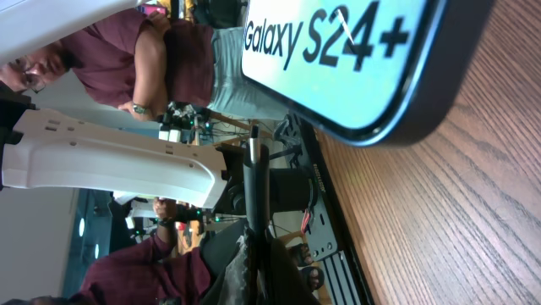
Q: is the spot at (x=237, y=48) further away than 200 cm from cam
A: No
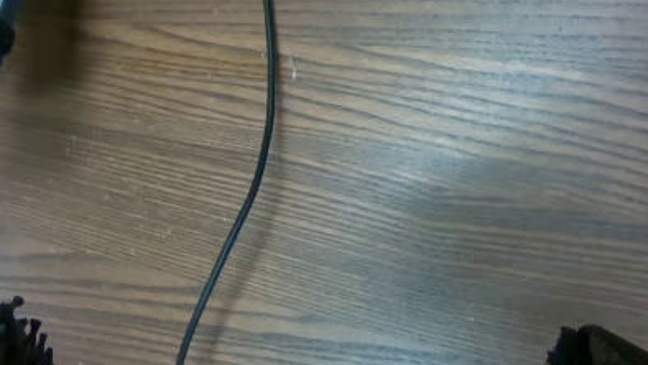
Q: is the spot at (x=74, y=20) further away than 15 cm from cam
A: Yes
